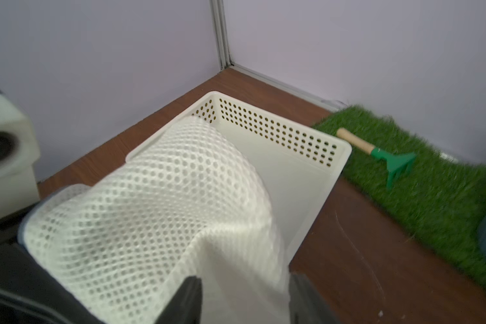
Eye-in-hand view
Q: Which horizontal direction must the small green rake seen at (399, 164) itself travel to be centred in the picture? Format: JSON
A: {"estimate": "left"}
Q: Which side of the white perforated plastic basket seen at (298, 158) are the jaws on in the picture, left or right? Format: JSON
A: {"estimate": "left"}
